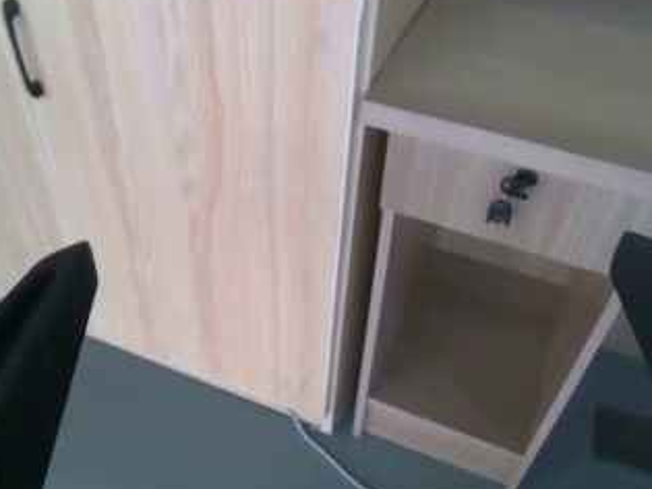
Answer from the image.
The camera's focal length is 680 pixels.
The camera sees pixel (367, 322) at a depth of 102.2 centimeters.
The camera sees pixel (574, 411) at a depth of 121.7 centimeters.
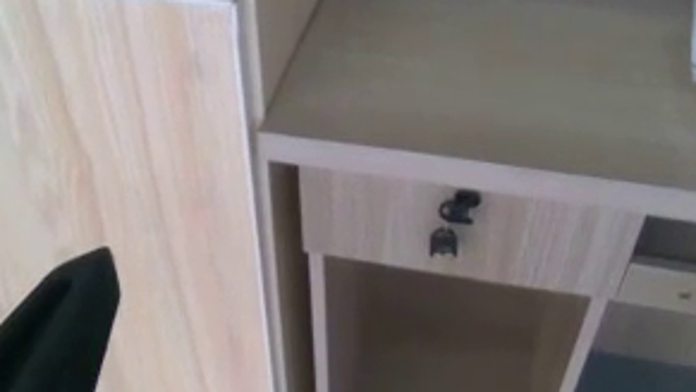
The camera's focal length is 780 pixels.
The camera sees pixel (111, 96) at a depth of 65.4 centimeters.
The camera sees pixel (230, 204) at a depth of 70.6 centimeters.
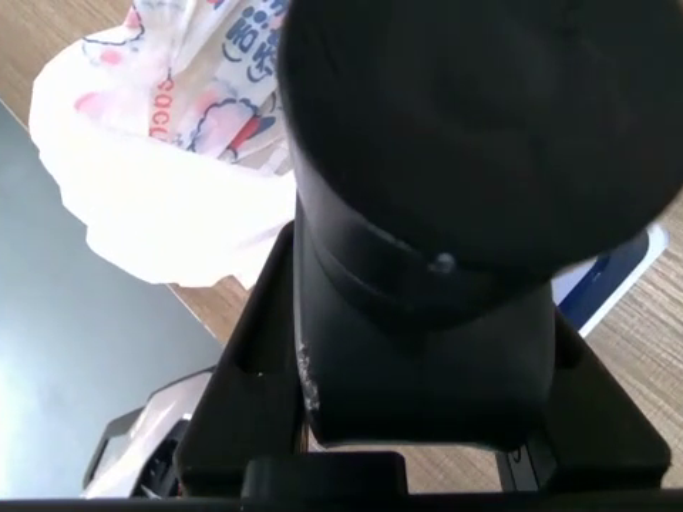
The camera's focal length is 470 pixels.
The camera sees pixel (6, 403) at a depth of 119.4 centimeters.
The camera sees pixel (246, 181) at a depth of 20.7 centimeters.
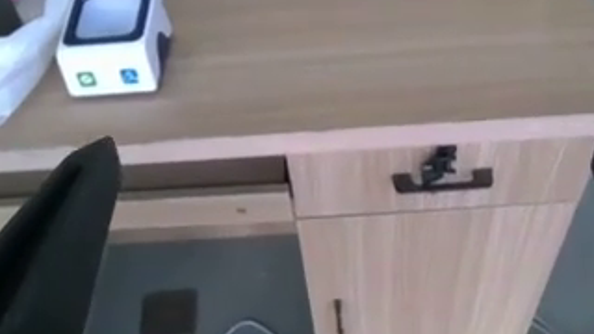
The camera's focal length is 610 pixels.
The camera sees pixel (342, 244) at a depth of 73.3 centimeters.
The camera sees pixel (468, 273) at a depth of 79.0 centimeters.
